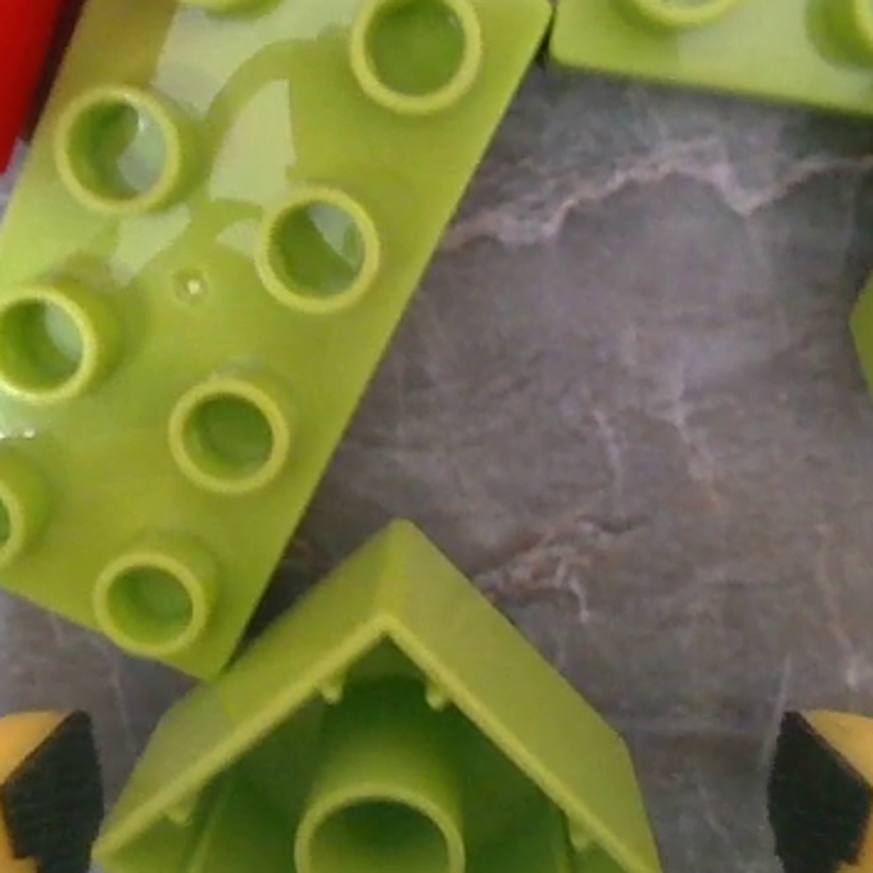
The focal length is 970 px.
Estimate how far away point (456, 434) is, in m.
0.088
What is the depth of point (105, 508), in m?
0.080
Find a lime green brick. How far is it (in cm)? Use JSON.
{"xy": [290, 72], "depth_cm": 7.1}
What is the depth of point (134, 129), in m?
0.073
